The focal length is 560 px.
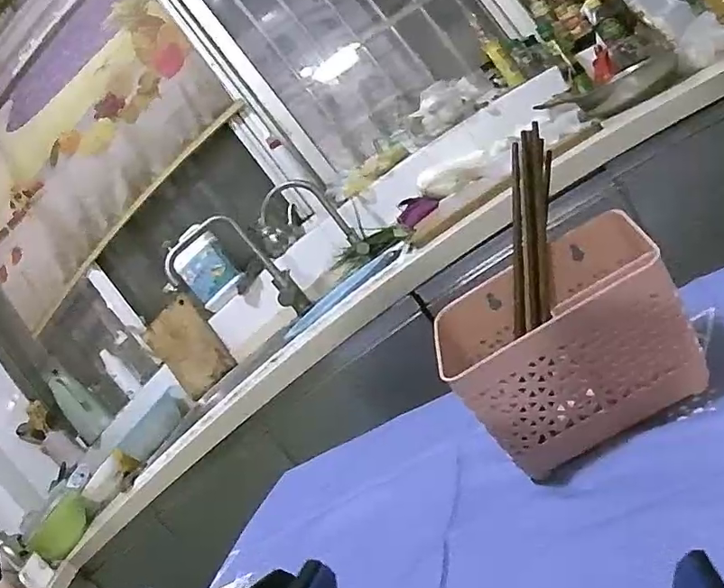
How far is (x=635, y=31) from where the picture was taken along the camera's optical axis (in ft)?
3.534

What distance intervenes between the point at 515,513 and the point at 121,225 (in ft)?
5.133

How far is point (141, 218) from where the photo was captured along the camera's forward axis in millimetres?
1644

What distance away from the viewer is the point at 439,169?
4.246 feet

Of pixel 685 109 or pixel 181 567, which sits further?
pixel 181 567

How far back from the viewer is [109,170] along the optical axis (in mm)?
1574

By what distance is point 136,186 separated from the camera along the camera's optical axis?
1578 millimetres

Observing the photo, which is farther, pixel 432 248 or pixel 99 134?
pixel 99 134

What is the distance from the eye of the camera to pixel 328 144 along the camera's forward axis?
5.212ft

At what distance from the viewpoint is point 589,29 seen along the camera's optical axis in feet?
4.084

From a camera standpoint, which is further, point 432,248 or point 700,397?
point 432,248

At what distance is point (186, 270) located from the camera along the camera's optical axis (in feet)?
5.055

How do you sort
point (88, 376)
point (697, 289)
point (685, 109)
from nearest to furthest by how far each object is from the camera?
point (697, 289) → point (685, 109) → point (88, 376)

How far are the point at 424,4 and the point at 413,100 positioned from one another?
320 millimetres

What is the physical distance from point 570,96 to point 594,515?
3.786 ft

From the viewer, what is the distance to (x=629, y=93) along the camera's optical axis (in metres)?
0.941

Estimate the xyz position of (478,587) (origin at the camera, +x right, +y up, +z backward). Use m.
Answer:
(0.070, -0.188, -0.316)

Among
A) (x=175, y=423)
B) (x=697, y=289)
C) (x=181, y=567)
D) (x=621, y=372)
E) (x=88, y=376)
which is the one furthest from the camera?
(x=88, y=376)

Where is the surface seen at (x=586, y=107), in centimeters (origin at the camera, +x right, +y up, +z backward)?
(40.7, 38.4, -98.7)

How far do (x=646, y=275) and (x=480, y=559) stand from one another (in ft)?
0.717

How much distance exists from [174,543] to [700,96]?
1372mm

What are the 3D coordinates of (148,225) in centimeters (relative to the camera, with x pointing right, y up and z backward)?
(-67.1, 24.0, -164.6)

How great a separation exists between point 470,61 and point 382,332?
1.002 m
